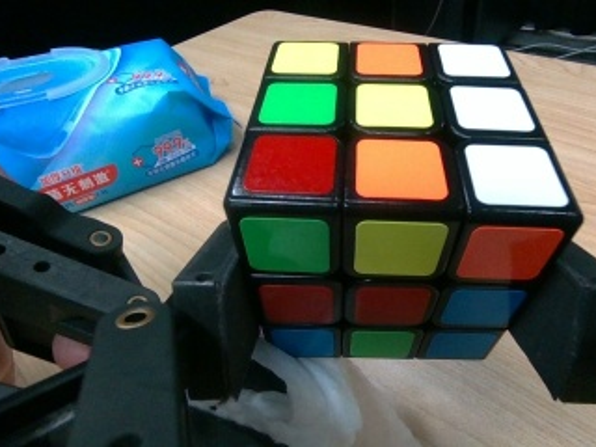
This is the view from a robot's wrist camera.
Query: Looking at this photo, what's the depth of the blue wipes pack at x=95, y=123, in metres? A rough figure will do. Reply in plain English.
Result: Relative to the camera, the blue wipes pack at x=95, y=123 sits at a depth of 0.25 metres.
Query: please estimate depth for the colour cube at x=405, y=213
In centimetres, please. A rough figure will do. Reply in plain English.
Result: The colour cube at x=405, y=213 sits 6 centimetres from the camera.
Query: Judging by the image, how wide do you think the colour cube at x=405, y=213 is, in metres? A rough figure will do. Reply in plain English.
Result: The width across the colour cube at x=405, y=213 works out to 0.06 metres.
